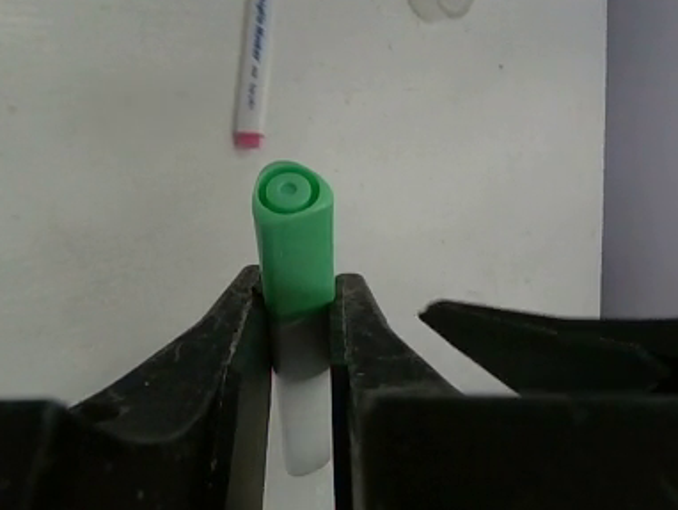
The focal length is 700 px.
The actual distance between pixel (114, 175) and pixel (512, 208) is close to 33.0cm.
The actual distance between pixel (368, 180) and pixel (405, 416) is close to 36.2cm.
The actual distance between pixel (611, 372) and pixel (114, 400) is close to 17.6cm.
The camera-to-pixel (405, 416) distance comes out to 3.6cm.
